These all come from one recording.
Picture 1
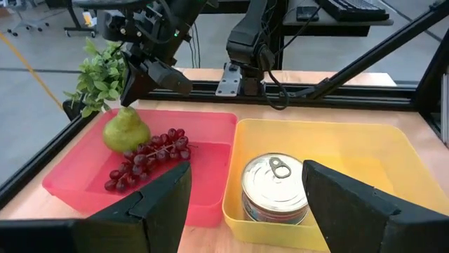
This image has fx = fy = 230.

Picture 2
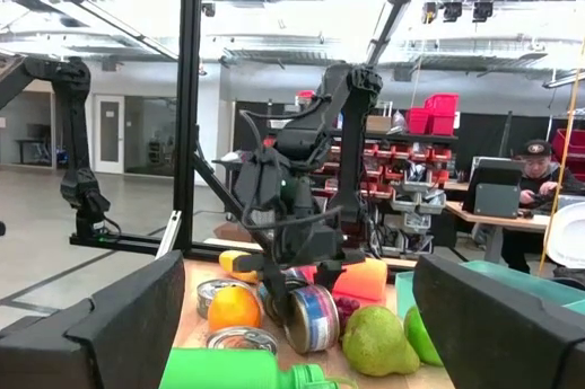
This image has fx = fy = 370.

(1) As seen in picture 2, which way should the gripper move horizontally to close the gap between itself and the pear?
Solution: right
